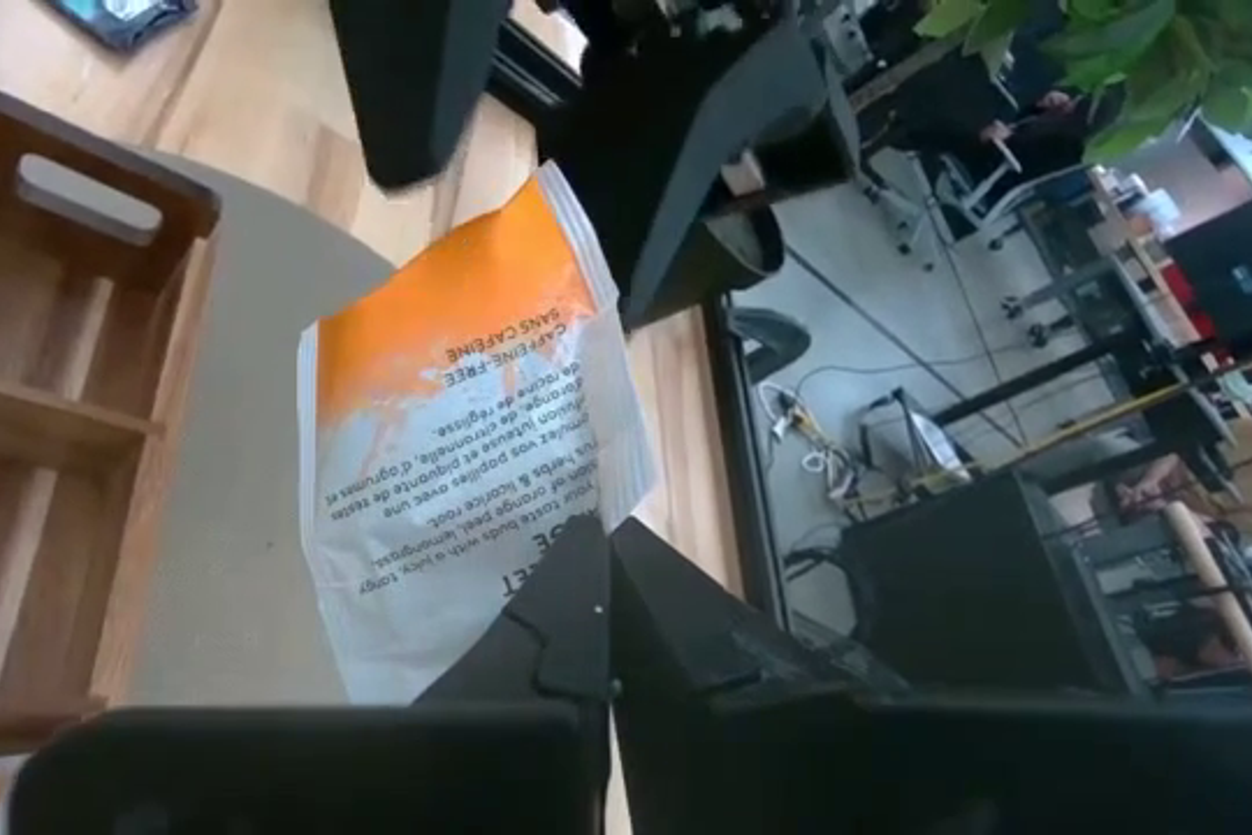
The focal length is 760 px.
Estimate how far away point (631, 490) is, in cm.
11.3
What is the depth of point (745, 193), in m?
0.215
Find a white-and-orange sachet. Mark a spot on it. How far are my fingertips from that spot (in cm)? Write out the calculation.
Where the fingertips would meet: at (605, 551), depth ≈ 10.9 cm
White-and-orange sachet: at (469, 441), depth ≈ 11.9 cm
Ahead = object depth - fingertip depth = 11.9 - 10.9 = 1.0 cm
Right of the fingertips ≈ -2.0 cm
Down from the fingertips ≈ -1.5 cm
Total distance = √(ahead² + right² + down²) = √(1.0² + (-2.0)² + (-1.5)²) = 2.7 cm
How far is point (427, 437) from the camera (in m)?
0.120
